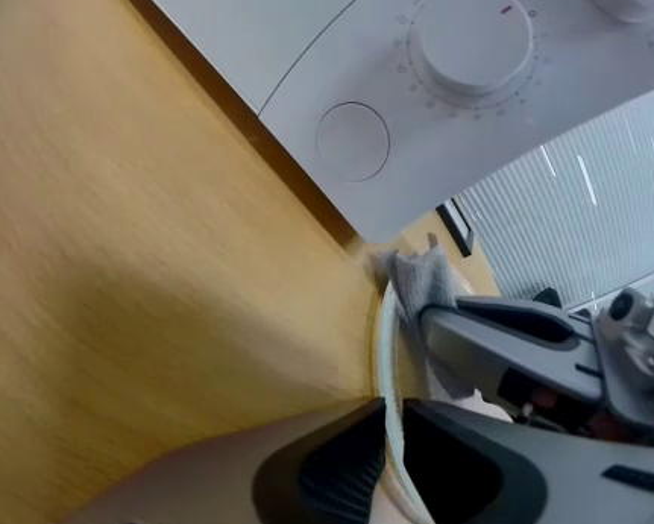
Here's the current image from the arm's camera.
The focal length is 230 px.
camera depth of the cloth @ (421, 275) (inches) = 4.9
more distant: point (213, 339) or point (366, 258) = point (366, 258)
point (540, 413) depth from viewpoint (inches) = 2.3
